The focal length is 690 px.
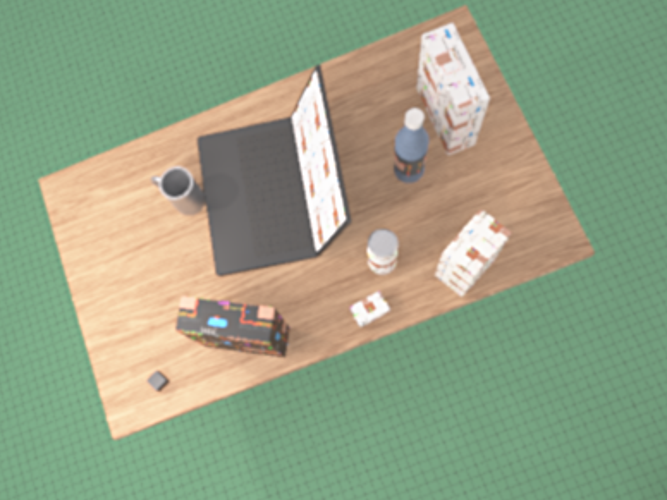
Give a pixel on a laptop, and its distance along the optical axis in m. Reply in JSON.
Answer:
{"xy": [274, 188], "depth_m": 1.396}

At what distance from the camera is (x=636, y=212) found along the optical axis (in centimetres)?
225.5

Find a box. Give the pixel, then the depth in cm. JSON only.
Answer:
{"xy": [232, 327], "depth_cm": 112.5}

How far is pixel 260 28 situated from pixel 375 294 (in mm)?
1557

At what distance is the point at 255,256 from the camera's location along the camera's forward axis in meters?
1.36

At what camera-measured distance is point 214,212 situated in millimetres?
1392

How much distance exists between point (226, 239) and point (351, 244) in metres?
0.25

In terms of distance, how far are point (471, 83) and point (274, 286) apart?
0.52m

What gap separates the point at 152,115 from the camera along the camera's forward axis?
2.47 metres

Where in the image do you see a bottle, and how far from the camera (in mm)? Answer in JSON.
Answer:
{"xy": [411, 148], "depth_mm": 1246}

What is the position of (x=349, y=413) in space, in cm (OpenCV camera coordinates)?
(5.0, 51.0, 214.1)

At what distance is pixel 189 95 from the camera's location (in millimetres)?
2478

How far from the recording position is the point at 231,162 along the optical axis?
141.9 centimetres

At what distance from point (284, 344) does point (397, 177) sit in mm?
404

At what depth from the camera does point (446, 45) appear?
4.102 ft

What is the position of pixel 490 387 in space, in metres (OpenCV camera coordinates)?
(0.479, 0.422, 2.136)

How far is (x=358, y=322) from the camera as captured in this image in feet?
4.24

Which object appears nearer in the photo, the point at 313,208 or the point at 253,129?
the point at 313,208

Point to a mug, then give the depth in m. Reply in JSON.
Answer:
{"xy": [177, 186], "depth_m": 1.398}
